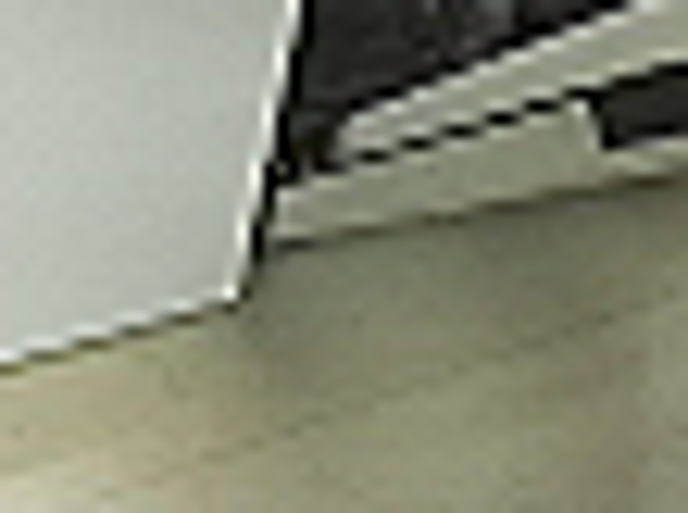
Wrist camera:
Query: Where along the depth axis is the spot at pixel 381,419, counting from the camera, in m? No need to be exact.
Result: 1.16
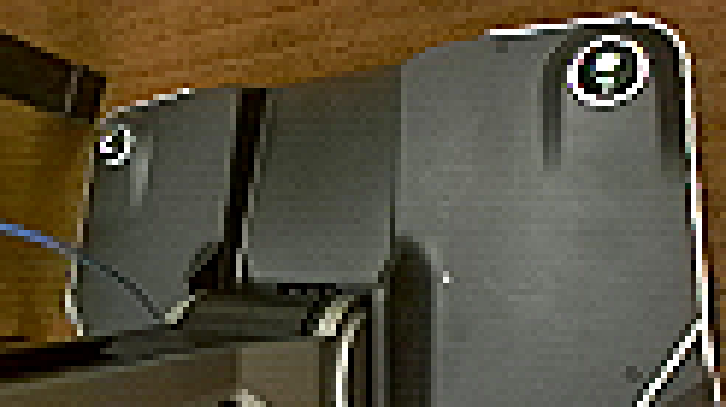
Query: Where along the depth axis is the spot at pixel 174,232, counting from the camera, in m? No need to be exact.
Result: 0.58
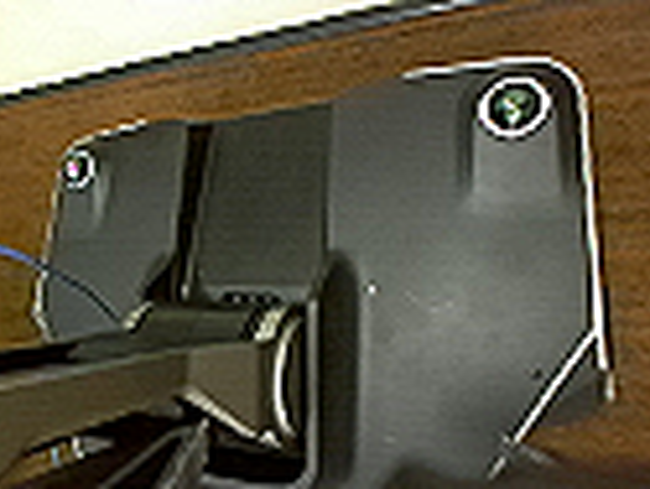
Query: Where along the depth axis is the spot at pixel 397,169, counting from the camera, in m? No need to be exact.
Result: 0.47
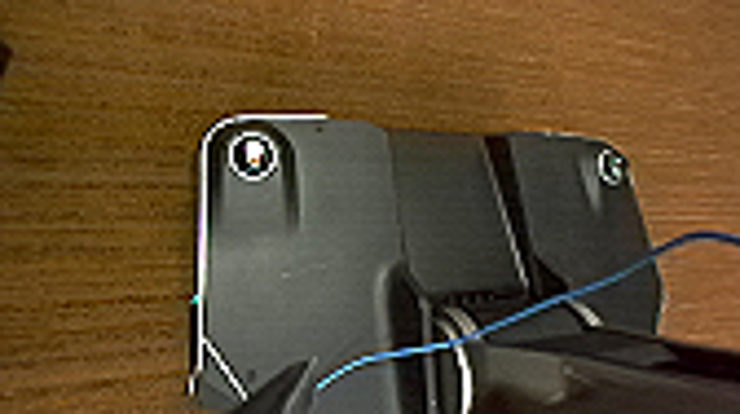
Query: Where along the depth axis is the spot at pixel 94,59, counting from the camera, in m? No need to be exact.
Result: 0.68
